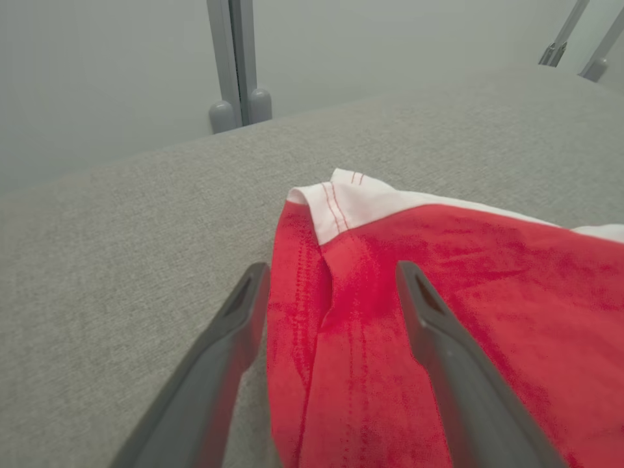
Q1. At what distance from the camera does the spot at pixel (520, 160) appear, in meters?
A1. 0.257

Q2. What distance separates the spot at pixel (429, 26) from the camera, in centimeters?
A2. 64.3

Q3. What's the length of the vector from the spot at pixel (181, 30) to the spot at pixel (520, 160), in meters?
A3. 0.435

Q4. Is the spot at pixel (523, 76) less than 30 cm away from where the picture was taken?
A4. no

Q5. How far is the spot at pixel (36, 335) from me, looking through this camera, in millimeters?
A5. 136

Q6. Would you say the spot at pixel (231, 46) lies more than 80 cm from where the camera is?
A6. no

